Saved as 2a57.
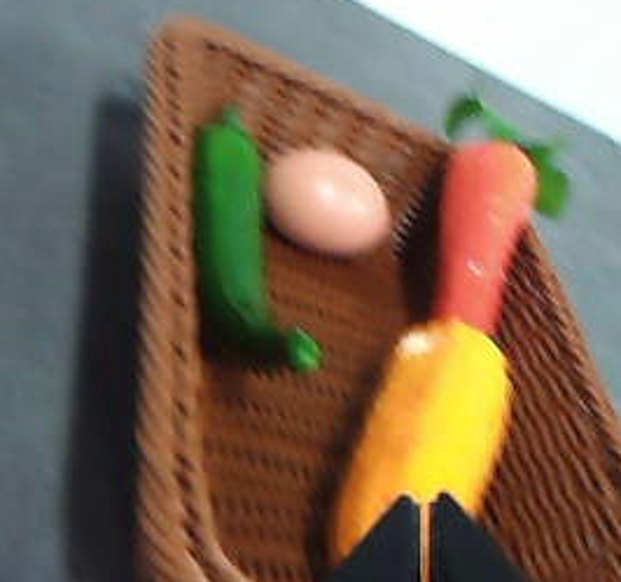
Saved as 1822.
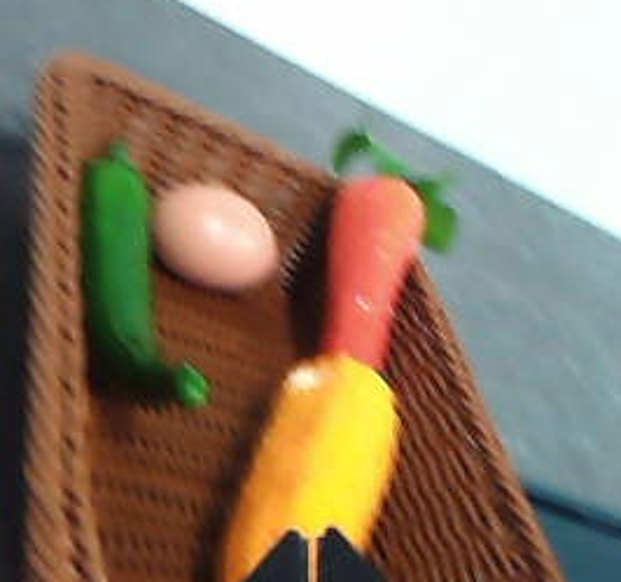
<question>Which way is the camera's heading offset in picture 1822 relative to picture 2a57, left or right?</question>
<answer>right</answer>
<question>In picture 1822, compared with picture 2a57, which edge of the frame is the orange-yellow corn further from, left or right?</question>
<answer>right</answer>
